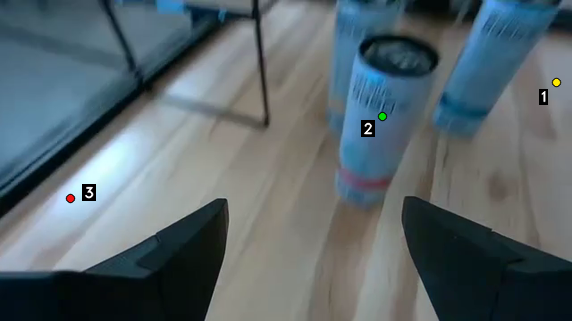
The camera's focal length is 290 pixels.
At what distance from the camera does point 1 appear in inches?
16.3

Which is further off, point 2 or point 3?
point 3

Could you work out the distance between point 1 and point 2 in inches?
15.5

